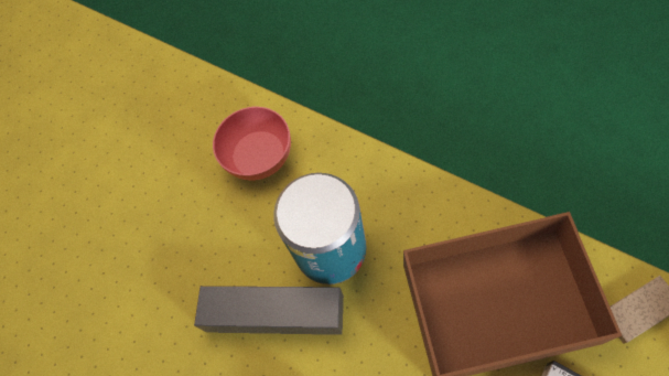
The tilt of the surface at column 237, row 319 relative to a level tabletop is 0°.
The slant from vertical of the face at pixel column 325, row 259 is 0°.
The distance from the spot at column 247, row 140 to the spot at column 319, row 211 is 19 cm.
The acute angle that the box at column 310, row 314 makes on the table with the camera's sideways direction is 2°.
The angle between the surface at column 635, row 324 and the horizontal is 0°.
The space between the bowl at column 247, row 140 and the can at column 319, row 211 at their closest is 6 cm.
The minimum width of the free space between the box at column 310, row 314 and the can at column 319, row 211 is 1 cm.
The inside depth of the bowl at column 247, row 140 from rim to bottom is 3 cm.
